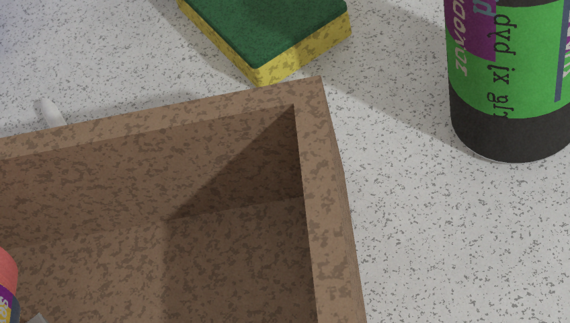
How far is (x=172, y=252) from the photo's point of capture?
416 mm

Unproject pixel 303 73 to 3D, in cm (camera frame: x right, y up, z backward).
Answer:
(1.1, 5.2, -47.6)

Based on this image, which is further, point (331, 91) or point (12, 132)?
point (12, 132)

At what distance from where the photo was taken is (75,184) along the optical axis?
39.7 cm

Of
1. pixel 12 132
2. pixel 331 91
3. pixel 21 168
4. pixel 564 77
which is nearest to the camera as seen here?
pixel 564 77

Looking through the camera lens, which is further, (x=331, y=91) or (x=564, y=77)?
(x=331, y=91)

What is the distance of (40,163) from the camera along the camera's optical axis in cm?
38.3

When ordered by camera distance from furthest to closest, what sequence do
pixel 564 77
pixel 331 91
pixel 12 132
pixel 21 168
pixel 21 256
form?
pixel 12 132 > pixel 331 91 > pixel 21 256 > pixel 21 168 > pixel 564 77

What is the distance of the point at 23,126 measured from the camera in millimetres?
496

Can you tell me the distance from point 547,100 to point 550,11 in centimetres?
5.5

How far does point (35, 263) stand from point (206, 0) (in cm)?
18.4

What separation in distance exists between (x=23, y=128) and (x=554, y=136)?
30.8cm

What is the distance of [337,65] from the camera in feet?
1.556

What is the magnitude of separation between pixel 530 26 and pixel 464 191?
0.104 metres

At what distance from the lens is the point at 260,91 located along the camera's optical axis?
37.1 centimetres

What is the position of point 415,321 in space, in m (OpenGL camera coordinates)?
(0.060, -0.073, -0.370)

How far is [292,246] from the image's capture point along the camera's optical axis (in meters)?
0.404

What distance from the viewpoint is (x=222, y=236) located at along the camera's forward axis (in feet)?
1.363

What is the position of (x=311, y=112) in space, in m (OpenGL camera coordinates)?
(0.012, 0.022, -0.358)

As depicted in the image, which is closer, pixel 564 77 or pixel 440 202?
pixel 564 77

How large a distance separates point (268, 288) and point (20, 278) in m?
0.135

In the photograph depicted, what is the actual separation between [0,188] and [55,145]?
4.2 centimetres

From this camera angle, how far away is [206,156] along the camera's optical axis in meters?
0.388
